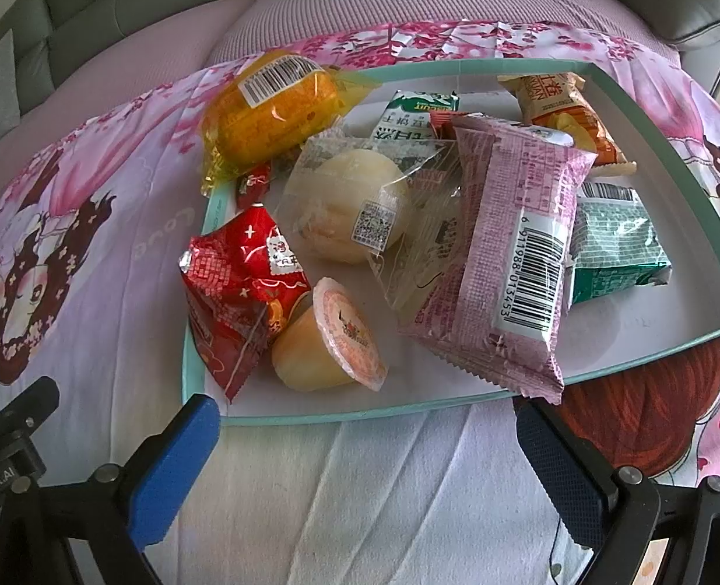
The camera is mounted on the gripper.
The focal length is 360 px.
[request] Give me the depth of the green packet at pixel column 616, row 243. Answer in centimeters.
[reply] I'd estimate 13.0 centimeters.
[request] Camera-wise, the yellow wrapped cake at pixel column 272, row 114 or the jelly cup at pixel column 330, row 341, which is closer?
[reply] Looks like the jelly cup.
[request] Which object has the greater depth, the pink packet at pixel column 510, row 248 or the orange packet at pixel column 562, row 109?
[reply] The orange packet lies farther out.
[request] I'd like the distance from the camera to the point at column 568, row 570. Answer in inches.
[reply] Around 3.8 inches.
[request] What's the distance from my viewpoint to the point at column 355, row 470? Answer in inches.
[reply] Close to 5.4 inches.
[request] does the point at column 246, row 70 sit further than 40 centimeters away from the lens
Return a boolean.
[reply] false
